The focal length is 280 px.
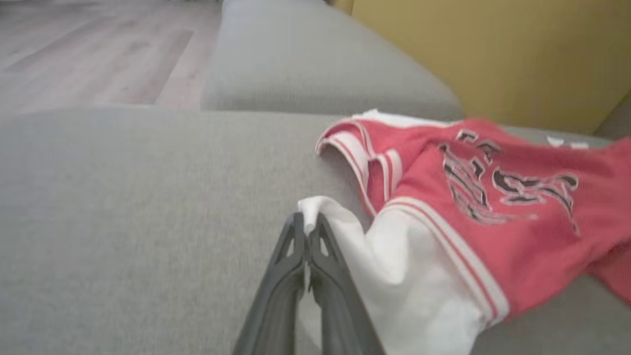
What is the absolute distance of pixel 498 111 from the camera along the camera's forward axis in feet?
1.981

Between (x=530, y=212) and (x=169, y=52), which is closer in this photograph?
(x=530, y=212)

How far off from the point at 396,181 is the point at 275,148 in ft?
0.414

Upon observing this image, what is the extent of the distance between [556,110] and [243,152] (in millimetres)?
670

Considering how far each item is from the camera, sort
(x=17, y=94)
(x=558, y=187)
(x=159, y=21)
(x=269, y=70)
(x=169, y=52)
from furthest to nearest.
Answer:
(x=159, y=21) > (x=169, y=52) > (x=17, y=94) > (x=269, y=70) > (x=558, y=187)

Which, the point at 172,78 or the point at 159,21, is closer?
the point at 172,78

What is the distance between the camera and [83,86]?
1.113m

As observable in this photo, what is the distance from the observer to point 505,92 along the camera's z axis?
587 mm

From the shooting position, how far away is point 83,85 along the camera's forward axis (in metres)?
1.121

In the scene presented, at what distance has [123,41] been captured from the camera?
163.1 centimetres

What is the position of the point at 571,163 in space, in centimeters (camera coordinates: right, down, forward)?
(27.5, -1.5, 29.4)

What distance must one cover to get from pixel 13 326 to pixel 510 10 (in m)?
0.821

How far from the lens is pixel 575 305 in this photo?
17.7 cm

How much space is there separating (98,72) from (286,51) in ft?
3.842

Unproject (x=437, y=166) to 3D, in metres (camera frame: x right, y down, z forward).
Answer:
(0.089, -0.008, 0.203)

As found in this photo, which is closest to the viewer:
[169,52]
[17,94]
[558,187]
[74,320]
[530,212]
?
[74,320]

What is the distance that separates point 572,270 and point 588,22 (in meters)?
0.551

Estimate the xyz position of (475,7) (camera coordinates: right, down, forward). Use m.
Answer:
(0.371, -0.395, 0.656)

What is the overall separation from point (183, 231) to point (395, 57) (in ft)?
2.406

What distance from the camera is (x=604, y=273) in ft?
0.643

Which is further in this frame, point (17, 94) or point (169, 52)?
point (169, 52)

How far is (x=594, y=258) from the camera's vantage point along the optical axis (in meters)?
0.190

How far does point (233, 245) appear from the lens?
17.4cm
